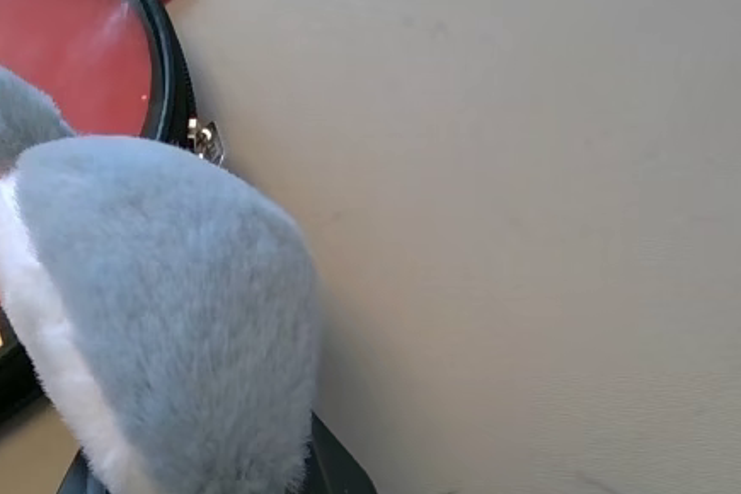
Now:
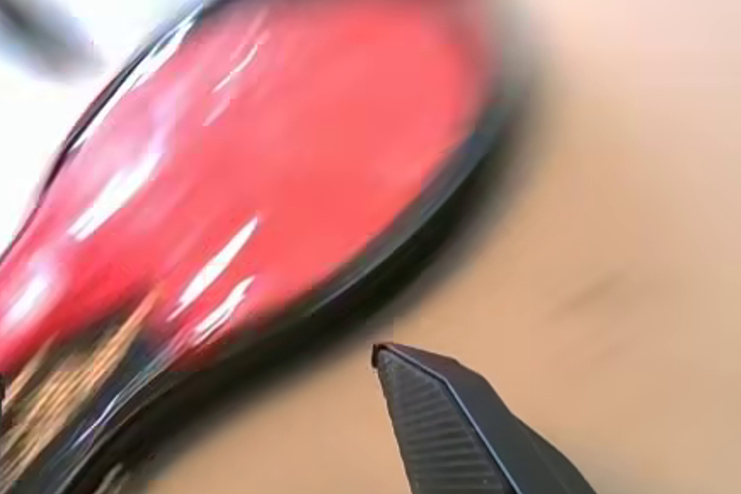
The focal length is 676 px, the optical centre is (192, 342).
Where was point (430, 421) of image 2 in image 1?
on the gripper
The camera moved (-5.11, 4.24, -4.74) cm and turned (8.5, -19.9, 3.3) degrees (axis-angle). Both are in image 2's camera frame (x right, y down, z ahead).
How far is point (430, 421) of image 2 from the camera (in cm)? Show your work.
In image 1: it moves with the camera, so can't triangulate
Depth ≈ 10.9 cm
